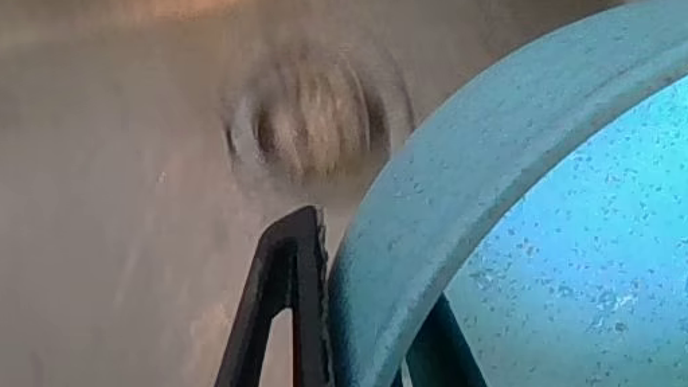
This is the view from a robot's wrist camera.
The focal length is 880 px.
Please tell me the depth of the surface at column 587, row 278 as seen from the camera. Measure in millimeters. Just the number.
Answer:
157
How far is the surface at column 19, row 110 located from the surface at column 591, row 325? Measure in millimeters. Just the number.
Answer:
373
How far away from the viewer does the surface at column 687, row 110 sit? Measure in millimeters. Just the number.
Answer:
146
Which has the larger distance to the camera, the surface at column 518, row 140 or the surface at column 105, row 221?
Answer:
surface at column 105, row 221
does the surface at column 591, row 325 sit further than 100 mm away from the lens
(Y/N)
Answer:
Y
